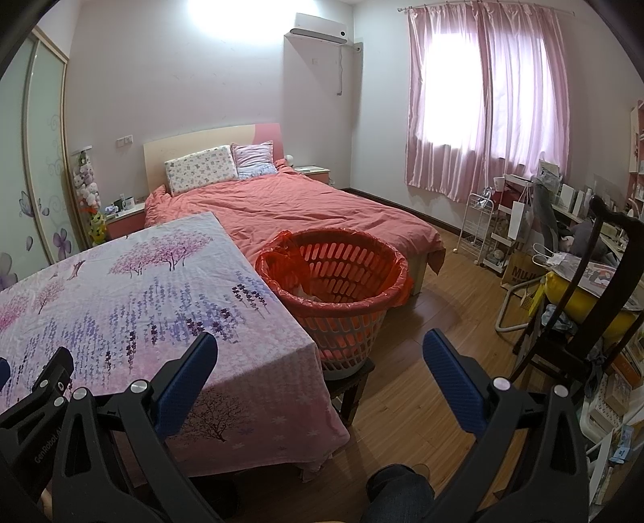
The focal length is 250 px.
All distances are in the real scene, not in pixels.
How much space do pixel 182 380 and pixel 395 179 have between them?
10.057 feet

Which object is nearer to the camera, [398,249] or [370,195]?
[398,249]

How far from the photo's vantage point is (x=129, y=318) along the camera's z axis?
0.285m

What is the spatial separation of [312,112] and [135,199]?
7.223 ft

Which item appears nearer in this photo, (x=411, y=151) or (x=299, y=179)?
(x=299, y=179)

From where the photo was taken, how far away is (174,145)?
1.832 m

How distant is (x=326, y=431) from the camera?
0.336m

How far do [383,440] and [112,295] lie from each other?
3.122 feet

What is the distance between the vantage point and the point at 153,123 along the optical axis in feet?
5.424

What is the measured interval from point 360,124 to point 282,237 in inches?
119.48

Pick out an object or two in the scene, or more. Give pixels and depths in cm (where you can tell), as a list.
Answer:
- wood floor [406, 367]: 103.0 cm
- bed [306, 208]: 144.4 cm
- cluttered chair [579, 289]
- low dark stool [349, 380]: 51.2 cm

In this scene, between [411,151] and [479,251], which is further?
[411,151]

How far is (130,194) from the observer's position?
1.795 meters

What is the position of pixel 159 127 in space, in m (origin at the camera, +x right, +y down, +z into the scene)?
(-1.539, -1.279, 1.706)

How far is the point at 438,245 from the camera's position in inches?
49.47

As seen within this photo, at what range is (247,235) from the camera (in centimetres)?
110.7

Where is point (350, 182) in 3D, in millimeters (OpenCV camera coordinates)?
(408, -1153, 3399)

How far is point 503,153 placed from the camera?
158.5 cm
